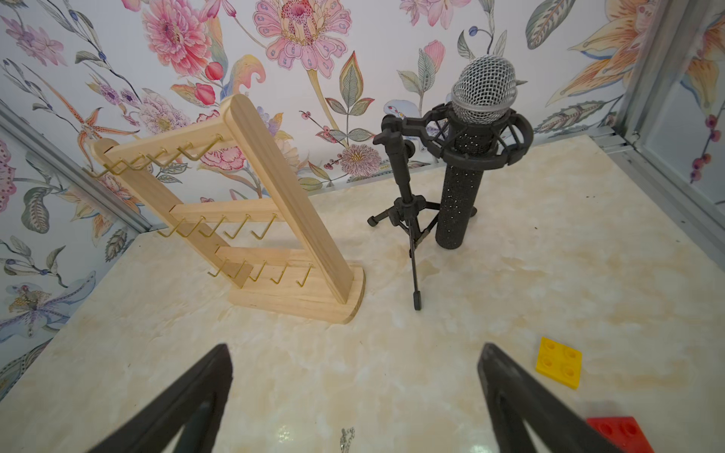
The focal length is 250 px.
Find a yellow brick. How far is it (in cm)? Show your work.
Location: (559, 367)
Endpoints: (553, 379), (566, 346)
Apparent size = sqrt((566 - 553)**2 + (379 - 346)**2) = 35 px
Actual size ~ 3.3 cm
Depth = focal length * actual size / apparent size = 250 * 3.3 / 35 = 23.6 cm
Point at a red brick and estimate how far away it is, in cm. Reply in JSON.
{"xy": [620, 432], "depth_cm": 19.7}
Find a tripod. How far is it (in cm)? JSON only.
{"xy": [470, 156], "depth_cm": 22.4}
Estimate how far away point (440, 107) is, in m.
0.27
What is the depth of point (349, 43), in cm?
40.3
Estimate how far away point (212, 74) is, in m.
0.46
